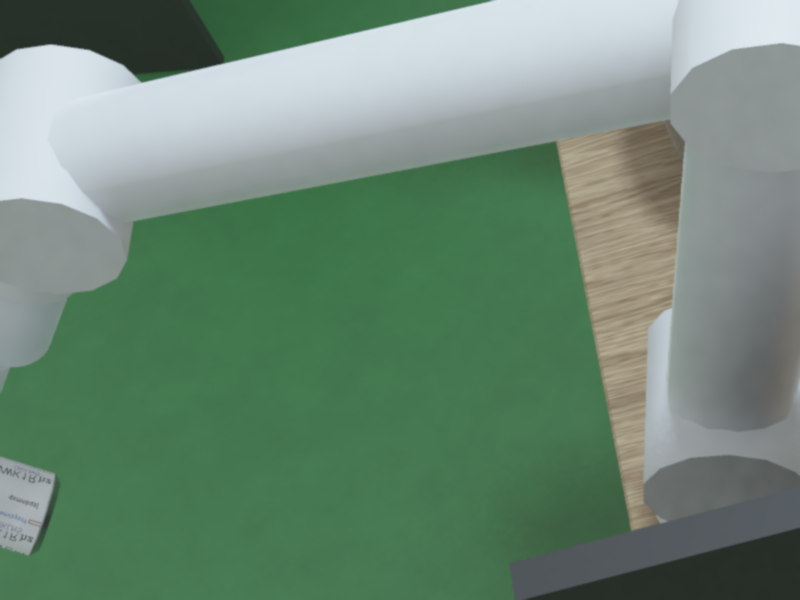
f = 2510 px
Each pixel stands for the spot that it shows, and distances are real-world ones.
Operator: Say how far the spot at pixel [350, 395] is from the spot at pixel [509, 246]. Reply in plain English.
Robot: Roughly 0.23 metres in a straight line.
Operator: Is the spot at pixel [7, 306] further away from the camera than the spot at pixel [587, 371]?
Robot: no
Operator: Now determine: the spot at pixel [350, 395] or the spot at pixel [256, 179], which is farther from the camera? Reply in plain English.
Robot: The spot at pixel [350, 395] lies farther out.
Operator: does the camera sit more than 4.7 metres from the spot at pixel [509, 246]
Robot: no
